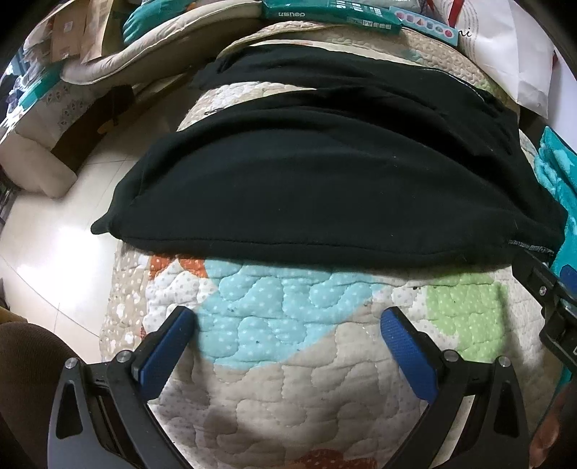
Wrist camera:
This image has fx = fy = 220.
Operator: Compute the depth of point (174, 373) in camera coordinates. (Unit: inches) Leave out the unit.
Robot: 3.6
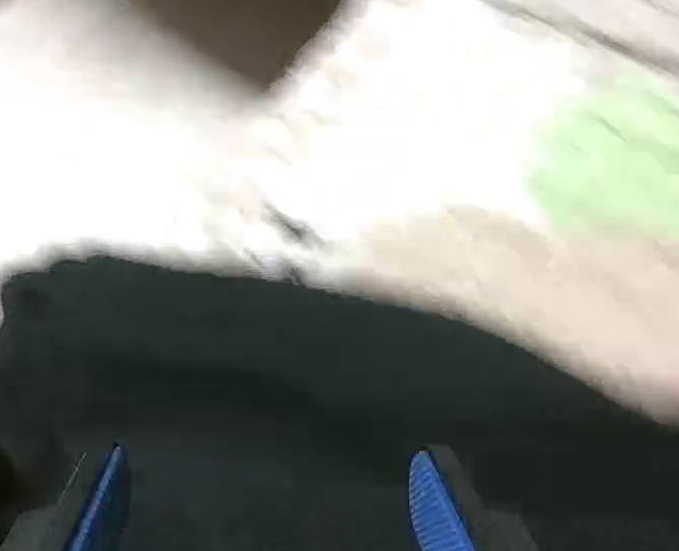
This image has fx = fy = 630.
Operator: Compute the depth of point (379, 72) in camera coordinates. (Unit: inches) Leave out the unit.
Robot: 9.6
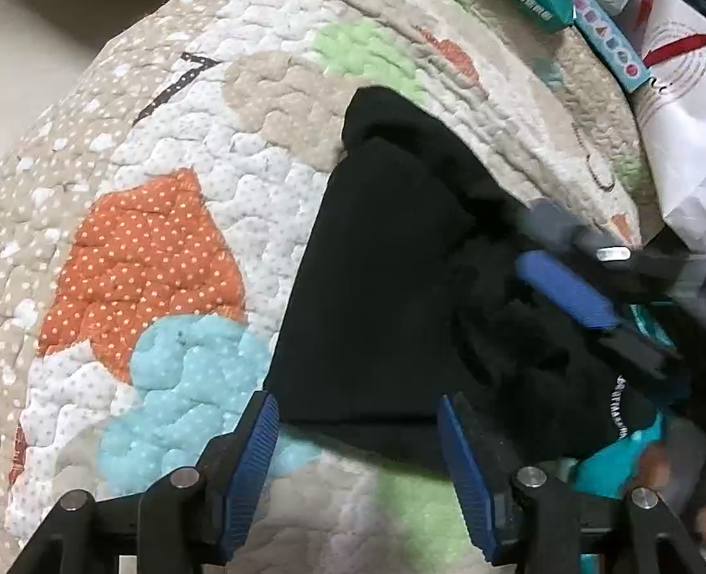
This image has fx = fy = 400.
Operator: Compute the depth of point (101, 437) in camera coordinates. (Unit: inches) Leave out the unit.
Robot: 4.8
